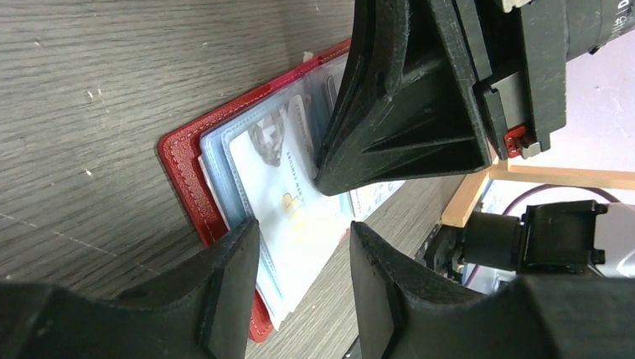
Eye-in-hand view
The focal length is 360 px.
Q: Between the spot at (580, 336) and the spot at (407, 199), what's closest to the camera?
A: the spot at (580, 336)
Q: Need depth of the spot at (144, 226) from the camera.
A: approximately 4.7 inches
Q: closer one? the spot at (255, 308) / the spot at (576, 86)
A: the spot at (255, 308)
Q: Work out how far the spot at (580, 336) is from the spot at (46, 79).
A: approximately 4.7 inches
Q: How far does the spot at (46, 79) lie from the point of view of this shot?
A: approximately 3.7 inches
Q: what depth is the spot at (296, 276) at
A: approximately 6.8 inches
